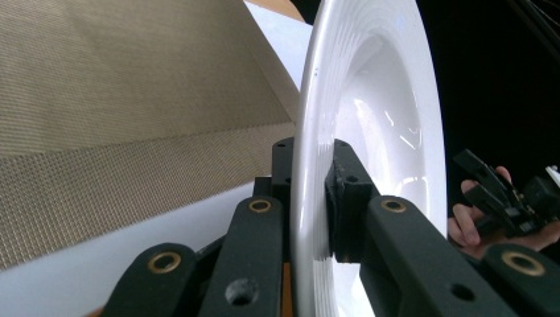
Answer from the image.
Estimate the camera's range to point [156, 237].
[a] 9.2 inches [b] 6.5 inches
[b] 6.5 inches
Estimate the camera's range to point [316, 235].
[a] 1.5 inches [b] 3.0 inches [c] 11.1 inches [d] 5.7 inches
[b] 3.0 inches
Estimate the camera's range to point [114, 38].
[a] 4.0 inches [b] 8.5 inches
[b] 8.5 inches
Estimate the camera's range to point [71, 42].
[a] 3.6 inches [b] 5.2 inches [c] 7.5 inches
[c] 7.5 inches
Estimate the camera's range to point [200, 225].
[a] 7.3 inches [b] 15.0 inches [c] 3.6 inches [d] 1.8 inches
[a] 7.3 inches
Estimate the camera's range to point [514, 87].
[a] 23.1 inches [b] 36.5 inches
[b] 36.5 inches
